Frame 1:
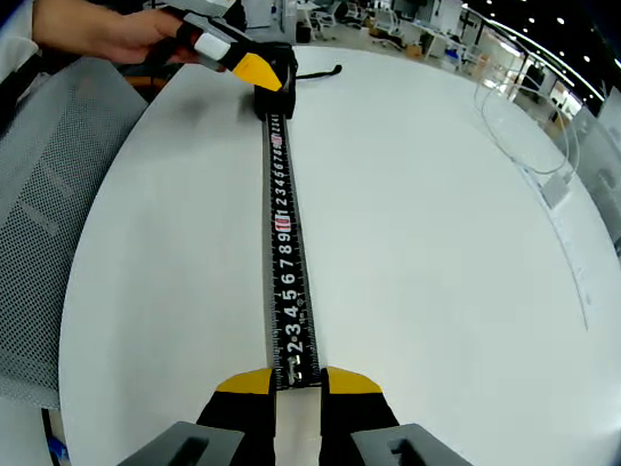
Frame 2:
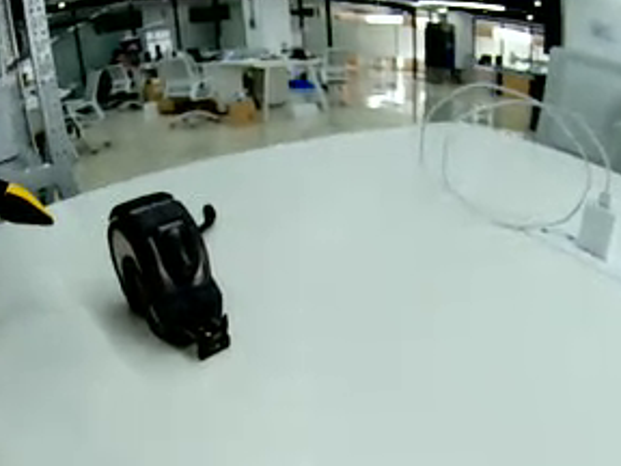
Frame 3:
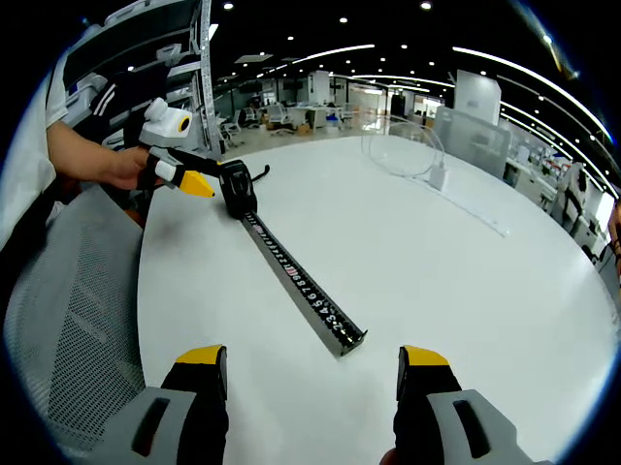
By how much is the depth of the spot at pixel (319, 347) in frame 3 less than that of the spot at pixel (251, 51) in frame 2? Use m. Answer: 5.319
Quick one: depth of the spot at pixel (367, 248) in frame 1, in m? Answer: 0.167
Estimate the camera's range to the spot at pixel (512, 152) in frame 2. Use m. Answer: 0.770
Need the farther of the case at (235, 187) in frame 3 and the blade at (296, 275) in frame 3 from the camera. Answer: case
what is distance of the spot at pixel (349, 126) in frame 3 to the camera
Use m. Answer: 4.392
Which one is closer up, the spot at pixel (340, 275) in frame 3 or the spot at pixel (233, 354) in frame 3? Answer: spot at pixel (233, 354) in frame 3
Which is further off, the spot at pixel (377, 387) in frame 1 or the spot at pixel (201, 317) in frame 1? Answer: spot at pixel (201, 317) in frame 1
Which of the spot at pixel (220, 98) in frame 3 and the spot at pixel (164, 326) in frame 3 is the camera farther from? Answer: spot at pixel (220, 98) in frame 3
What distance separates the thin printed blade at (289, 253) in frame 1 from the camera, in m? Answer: 0.154
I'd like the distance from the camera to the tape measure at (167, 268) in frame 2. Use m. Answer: 0.262
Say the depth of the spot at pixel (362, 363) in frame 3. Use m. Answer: 0.146
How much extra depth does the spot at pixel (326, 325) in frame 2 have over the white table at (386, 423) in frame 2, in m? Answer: 0.080
